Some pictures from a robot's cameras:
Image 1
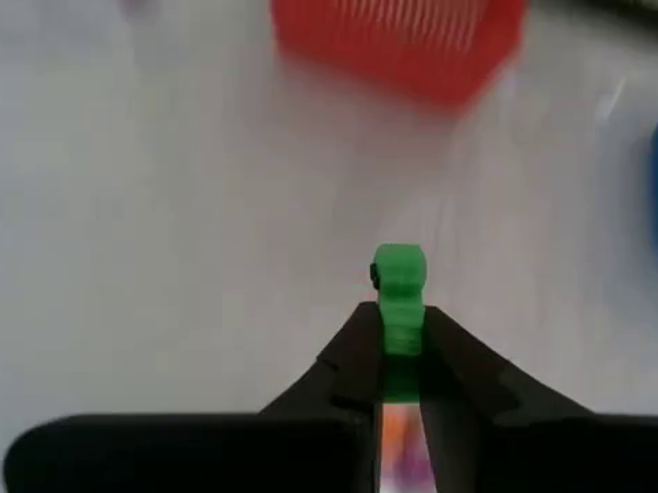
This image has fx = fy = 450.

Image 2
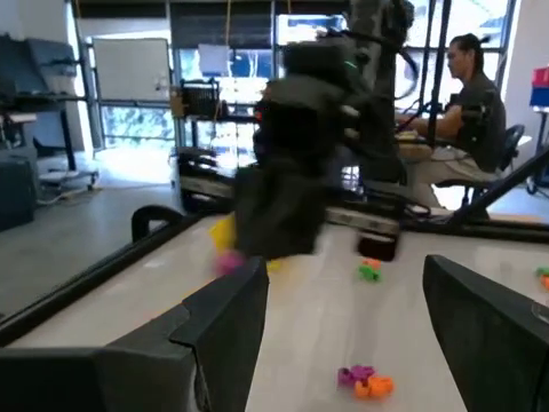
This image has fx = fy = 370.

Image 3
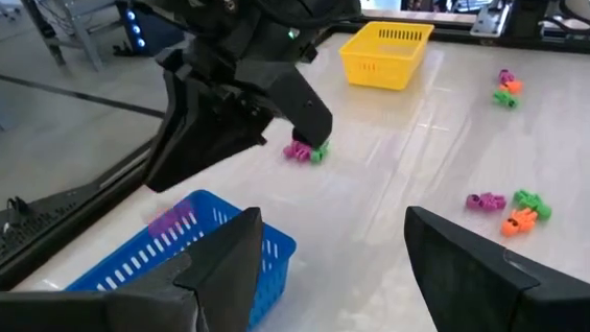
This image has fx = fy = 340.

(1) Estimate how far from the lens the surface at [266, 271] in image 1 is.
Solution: 21.8 cm
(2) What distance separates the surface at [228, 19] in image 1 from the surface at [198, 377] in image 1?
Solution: 26.1 cm
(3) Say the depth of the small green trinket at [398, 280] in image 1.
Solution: 10.1 cm
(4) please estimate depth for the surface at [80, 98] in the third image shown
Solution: 241.9 cm
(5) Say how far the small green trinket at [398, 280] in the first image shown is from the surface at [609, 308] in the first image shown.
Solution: 21.2 cm
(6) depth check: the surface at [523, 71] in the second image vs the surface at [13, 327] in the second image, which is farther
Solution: the surface at [523, 71] in the second image
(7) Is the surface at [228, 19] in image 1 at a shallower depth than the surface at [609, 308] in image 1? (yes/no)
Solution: no
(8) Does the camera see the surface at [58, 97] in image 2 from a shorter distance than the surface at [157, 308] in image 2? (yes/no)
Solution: no
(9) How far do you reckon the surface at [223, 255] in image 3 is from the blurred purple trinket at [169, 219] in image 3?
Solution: 23.8 cm
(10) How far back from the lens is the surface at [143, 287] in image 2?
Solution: 53.5 cm
